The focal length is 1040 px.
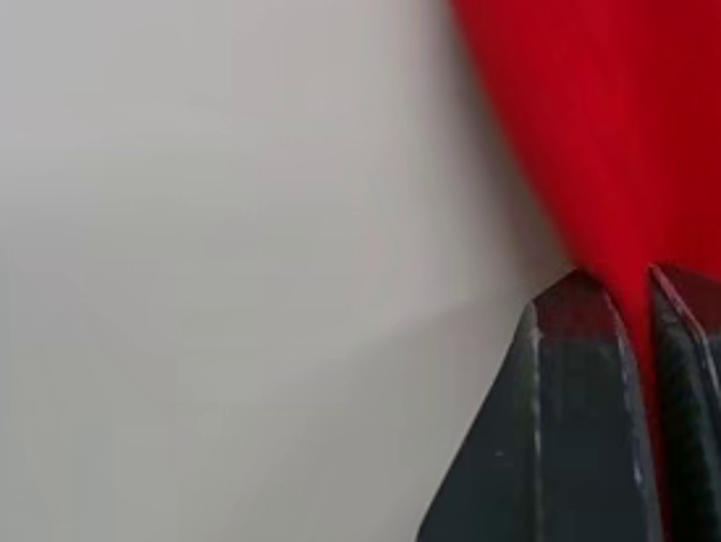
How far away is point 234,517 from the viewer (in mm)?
93

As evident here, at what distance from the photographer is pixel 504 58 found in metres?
0.113

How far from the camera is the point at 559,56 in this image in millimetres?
108

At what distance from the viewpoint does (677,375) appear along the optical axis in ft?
0.237

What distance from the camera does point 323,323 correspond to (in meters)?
0.105

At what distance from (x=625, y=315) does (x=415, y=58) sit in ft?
0.167

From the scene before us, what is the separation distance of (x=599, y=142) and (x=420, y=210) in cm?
2.1

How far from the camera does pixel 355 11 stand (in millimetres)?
127

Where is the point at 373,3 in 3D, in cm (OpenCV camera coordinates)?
(0.2, -3.3, 12.8)

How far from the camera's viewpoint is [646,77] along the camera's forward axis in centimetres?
10.8

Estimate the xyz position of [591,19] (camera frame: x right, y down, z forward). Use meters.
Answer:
(0.026, -0.028, 0.112)

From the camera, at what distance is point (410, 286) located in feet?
0.351

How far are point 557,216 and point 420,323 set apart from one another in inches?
0.69

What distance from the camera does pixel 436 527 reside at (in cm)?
6.5

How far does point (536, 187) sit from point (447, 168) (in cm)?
1.2

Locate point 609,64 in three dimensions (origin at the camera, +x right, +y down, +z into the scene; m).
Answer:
(0.027, -0.022, 0.108)
